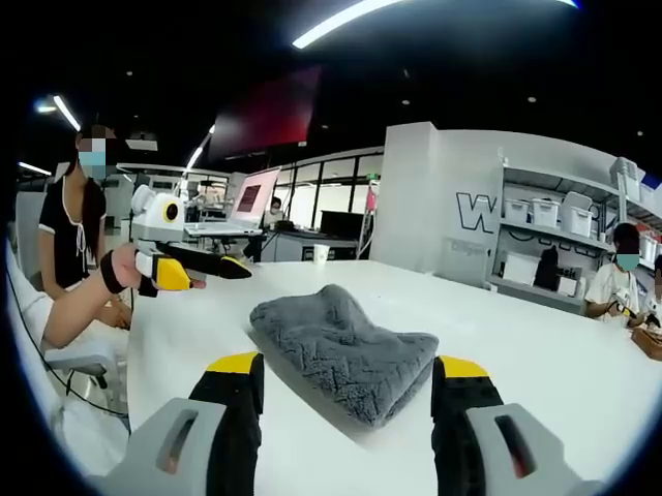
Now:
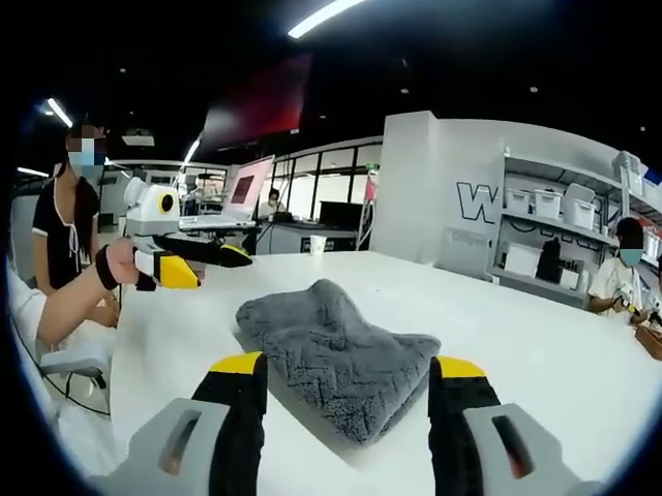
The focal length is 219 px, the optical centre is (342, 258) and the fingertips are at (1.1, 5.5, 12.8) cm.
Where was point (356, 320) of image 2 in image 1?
[362, 321]
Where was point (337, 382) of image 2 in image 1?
[349, 371]
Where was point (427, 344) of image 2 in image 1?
[427, 341]
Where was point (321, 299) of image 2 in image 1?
[330, 301]
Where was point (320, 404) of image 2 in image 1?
[334, 390]
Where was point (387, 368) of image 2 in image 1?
[392, 359]
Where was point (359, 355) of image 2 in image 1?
[366, 350]
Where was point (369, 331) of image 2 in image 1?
[375, 330]
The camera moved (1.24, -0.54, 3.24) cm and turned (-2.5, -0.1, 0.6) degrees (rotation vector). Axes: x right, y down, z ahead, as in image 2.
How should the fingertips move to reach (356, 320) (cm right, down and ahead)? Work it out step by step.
Same point in image 1: (362, 321)
Lens distortion: small
With the camera's turn undone = (362, 321) rotated by (2.5, 0.1, -0.6) degrees = (363, 311)
Disparity in y = 311 − 320 = -9 px, too small to triangulate
Depth by eye ≈ 27.2 cm
Right of the camera ≈ 1.7 cm
Down from the camera ≈ 8.0 cm
Offset = (right, down, depth) − fingertips = (1.7, 8.0, 27.2) − (1.1, 5.5, 12.8) = (0.6, 2.5, 14.4) cm
Between the fingers? no
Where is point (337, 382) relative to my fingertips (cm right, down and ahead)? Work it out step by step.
Same point in image 1: (349, 371)
Lens distortion: too large to triangulate
Depth by eye ≈ 16.7 cm
Right of the camera ≈ -0.4 cm
Down from the camera ≈ 10.7 cm
Offset = (right, down, depth) − fingertips = (-0.4, 10.7, 16.7) − (1.1, 5.5, 12.8) = (-1.5, 5.2, 3.9) cm
Between the fingers? no
